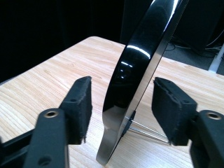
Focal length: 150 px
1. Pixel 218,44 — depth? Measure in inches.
around 64.9 inches
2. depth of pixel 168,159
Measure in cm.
around 22.4 centimeters
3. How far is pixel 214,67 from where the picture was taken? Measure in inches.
around 57.4 inches
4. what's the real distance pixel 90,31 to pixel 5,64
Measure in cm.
around 72.1 centimeters
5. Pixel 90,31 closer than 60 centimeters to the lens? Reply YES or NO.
NO
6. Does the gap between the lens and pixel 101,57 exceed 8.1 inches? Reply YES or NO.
YES
